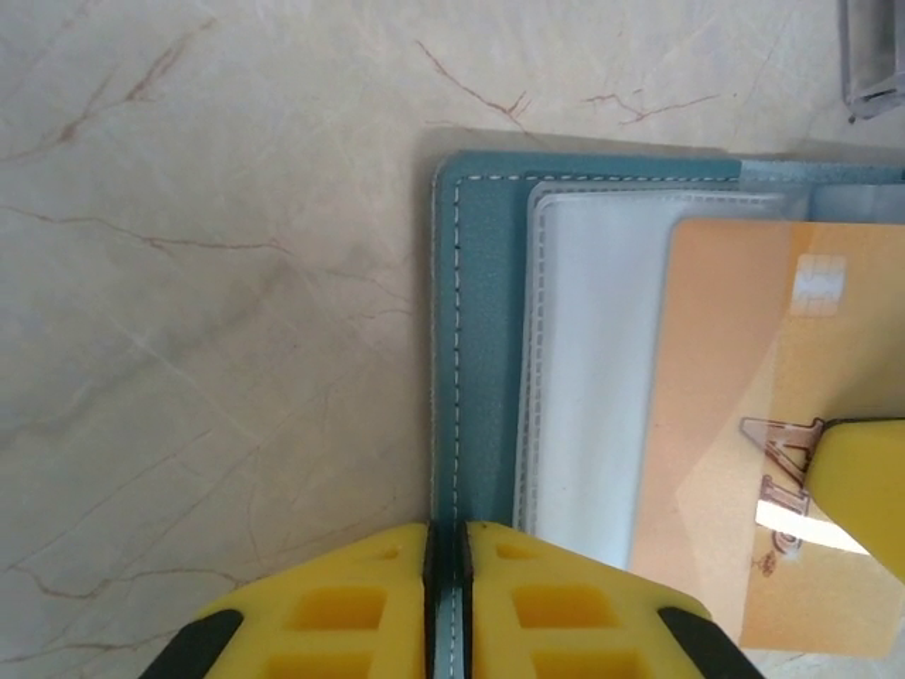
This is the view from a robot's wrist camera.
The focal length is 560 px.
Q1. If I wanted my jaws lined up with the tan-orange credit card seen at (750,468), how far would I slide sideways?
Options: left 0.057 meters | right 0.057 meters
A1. right 0.057 meters

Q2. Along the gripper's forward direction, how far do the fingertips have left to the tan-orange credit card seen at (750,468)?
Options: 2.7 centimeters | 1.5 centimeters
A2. 1.5 centimeters

